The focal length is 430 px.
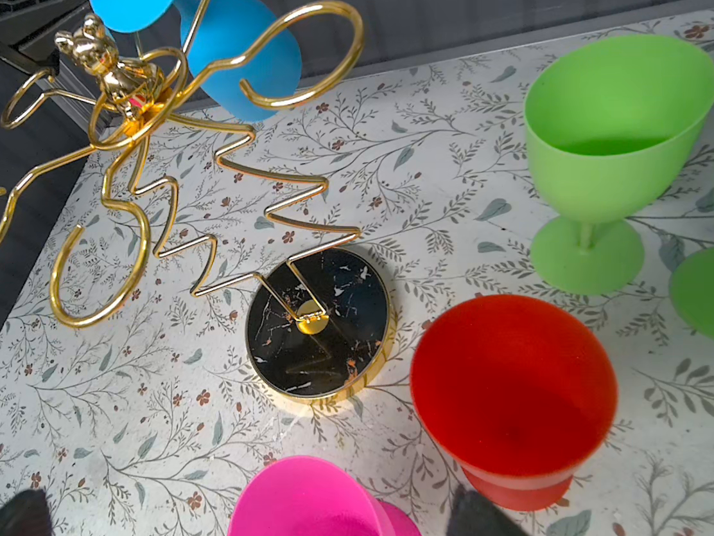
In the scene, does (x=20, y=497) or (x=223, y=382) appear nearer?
(x=20, y=497)

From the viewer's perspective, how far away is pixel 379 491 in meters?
0.37

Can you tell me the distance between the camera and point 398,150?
53.1cm

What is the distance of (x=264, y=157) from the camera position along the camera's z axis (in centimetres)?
60.0

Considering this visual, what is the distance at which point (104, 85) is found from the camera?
195 mm

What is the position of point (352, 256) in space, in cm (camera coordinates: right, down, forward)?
(-0.9, -1.2, 45.7)

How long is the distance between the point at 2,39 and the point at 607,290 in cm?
46.5

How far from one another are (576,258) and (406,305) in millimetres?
142

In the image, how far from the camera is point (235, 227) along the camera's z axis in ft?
1.82

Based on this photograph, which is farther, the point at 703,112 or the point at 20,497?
the point at 703,112

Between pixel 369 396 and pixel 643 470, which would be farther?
pixel 369 396

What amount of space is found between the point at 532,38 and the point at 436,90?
108 millimetres

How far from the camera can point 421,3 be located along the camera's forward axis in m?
0.56

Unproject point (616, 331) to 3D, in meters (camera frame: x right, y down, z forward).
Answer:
(0.189, 0.045, 0.385)

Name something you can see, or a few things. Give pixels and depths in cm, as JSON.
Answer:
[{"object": "rack", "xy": [313, 330], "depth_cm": 42.9}]

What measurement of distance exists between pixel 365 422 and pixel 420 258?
16.0 cm

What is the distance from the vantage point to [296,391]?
0.41 meters

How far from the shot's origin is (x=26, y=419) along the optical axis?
507 millimetres
